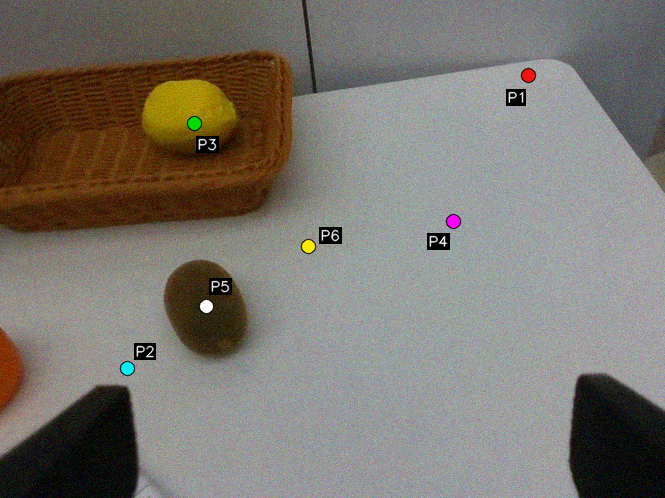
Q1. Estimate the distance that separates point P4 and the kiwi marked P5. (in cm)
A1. The Euclidean distance from point P4 to the kiwi marked P5 measures 22.5 cm.

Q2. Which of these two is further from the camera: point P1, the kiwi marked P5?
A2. Seen from the camera, of point P1 and the kiwi marked P5 the further one is point P1.

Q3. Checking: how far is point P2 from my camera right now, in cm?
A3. From the lens, point P2 is about 44.9 cm away.

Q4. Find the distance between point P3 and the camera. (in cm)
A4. Along the camera's viewing axis, point P3 is 58.7 cm out.

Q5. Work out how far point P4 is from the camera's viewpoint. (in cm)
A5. Point P4 is at a depth of 53.4 cm.

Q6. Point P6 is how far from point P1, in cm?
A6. Taking depth into account, point P1 and point P6 are 34.8 cm apart.

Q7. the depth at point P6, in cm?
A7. The distance from the camera to point P6 is 52.5 cm.

